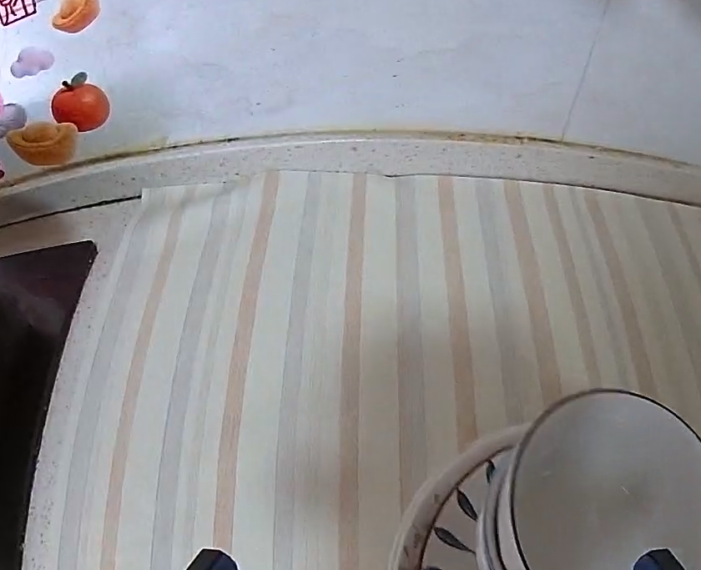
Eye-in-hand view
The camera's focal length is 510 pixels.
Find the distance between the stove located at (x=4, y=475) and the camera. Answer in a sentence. In camera coordinates, the stove located at (x=4, y=475) has a depth of 0.317 metres.
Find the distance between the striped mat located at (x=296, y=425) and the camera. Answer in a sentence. In camera coordinates, the striped mat located at (x=296, y=425) has a depth of 0.332 metres.
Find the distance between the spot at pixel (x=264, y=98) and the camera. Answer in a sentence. In camera coordinates, the spot at pixel (x=264, y=98) has a depth of 0.430 metres.
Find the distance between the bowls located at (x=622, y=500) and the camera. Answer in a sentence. In camera coordinates, the bowls located at (x=622, y=500) has a depth of 0.185 metres.
